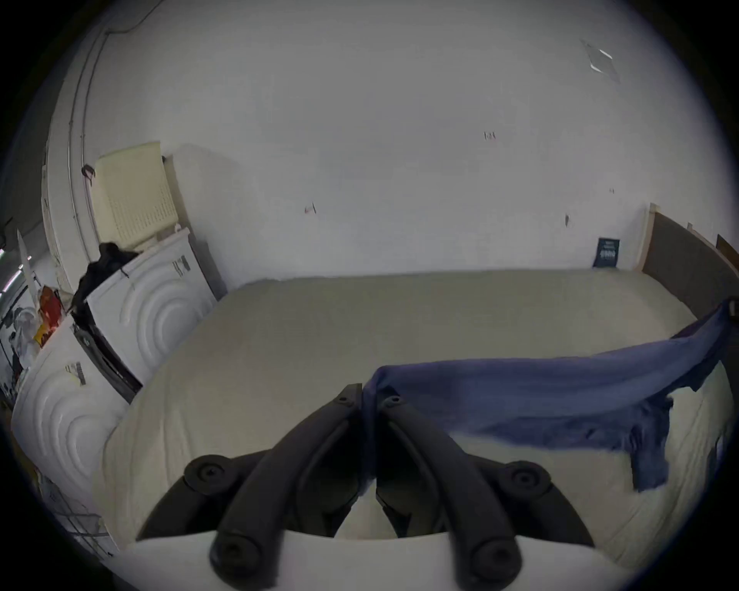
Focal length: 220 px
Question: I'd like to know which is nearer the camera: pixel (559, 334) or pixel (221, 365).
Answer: pixel (559, 334)

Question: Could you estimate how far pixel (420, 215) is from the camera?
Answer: about 26.9 inches

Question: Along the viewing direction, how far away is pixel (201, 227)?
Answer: about 32.7 inches

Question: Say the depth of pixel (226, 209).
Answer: about 30.3 inches

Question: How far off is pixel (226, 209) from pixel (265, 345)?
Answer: about 26.2 inches

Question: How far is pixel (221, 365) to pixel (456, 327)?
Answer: about 23.7 inches

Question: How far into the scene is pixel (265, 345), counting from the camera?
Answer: about 20.6 inches

